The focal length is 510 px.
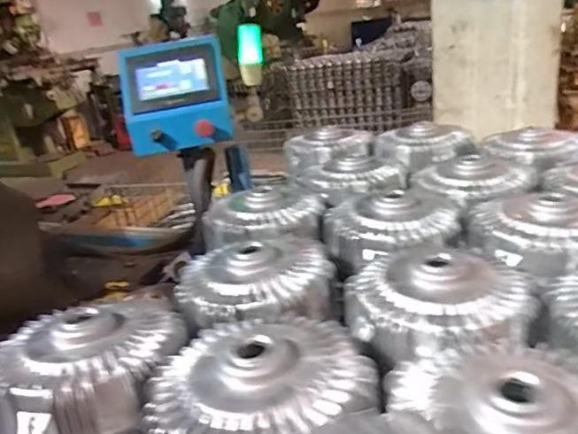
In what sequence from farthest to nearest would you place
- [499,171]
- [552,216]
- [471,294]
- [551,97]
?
[551,97]
[499,171]
[552,216]
[471,294]

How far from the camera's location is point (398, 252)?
2.050ft

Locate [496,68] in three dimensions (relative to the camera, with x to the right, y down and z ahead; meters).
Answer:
(0.627, -0.449, 1.542)

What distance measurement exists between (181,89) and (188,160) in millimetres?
155

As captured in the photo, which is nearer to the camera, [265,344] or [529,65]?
[265,344]

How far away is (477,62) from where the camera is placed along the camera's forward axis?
1.56 metres

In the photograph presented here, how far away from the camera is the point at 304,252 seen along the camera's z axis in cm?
62.1

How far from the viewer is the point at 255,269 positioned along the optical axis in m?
0.60

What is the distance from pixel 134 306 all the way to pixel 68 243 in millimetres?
952

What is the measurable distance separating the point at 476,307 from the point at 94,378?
14.28 inches

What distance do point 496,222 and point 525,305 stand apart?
0.16 m

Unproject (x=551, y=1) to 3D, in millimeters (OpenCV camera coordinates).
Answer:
(725, -595, 1404)

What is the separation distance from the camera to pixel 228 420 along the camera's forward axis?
0.39 meters

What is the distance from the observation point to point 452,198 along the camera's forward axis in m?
0.75

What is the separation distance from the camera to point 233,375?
419mm

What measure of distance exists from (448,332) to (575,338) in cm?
11.1

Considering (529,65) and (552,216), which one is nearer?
(552,216)

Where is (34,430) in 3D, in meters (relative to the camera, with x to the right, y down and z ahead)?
(-0.224, 0.187, 0.447)

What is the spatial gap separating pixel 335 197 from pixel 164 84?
0.47 meters

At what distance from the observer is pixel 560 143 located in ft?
2.94

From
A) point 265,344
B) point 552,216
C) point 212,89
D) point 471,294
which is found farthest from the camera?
point 212,89

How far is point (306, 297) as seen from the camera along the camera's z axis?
558 millimetres

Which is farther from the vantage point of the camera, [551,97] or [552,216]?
[551,97]
